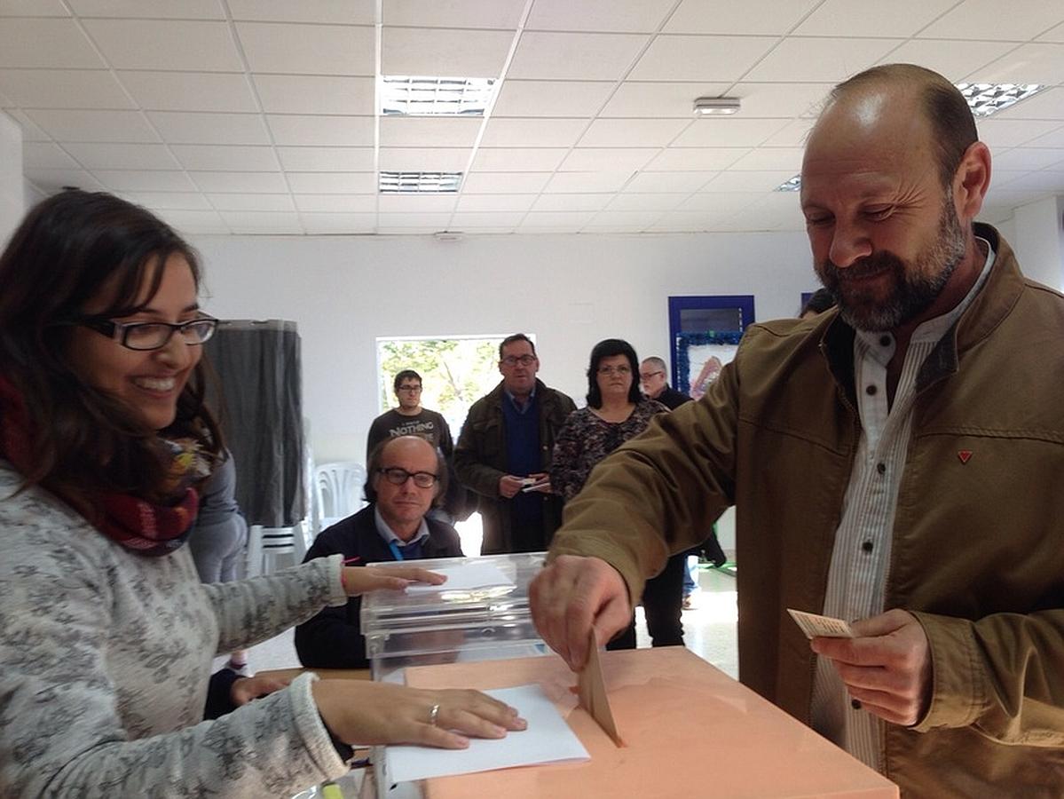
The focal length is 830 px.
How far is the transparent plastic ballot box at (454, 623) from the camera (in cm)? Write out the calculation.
Edges: (360, 627), (528, 602)
Actual size: about 22.4 cm
Size in the image = sqrt((528 - 360)^2 + (627 - 602)^2) = 170 px
Distance from the camera = focal length * actual size / size in the image = 830 * 22.4 / 170 = 109.4 cm
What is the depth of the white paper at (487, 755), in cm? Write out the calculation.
Edges: (383, 765), (580, 741)
Actual size: about 14.3 cm
Size in the image = sqrt((580 - 383)^2 + (765 - 741)^2) = 198 px
Distance from the camera = focal length * actual size / size in the image = 830 * 14.3 / 198 = 59.9 cm
